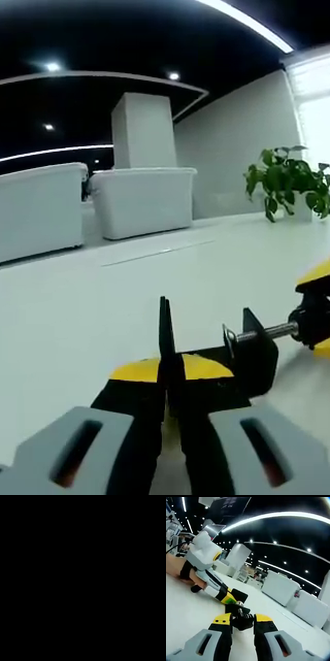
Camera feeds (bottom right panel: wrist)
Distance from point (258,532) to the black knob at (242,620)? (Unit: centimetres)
375.8 centimetres
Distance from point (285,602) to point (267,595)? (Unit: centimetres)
26.8 centimetres
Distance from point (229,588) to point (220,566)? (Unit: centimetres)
196.1 centimetres
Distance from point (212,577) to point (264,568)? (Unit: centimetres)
520.1 centimetres
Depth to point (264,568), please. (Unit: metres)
5.141 metres
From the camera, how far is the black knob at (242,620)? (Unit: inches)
4.1 inches
